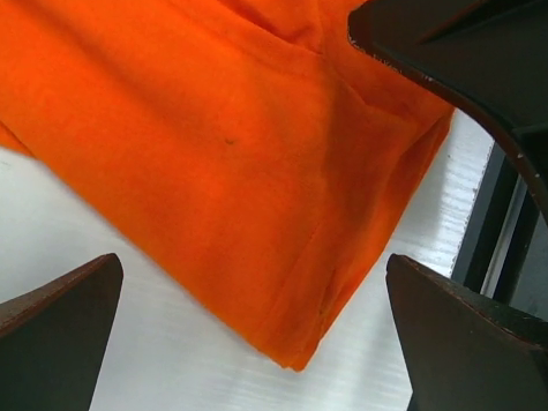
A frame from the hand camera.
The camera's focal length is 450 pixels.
how far to the orange cloth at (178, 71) from the fingertips
I need it in centimetres. Roughly is fine. Use a full sentence.
Right now, the orange cloth is 8 cm from the gripper tips.

